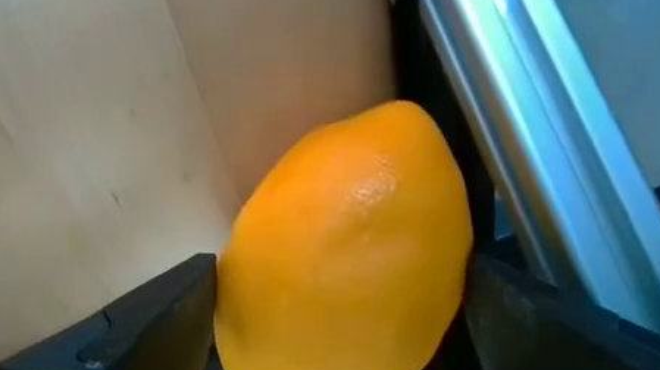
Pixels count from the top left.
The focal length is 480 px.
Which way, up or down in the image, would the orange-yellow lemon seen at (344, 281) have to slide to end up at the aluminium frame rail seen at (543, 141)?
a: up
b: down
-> a
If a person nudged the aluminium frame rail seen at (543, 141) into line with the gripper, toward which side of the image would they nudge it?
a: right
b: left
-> b
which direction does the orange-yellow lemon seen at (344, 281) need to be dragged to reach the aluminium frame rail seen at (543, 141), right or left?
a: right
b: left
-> a
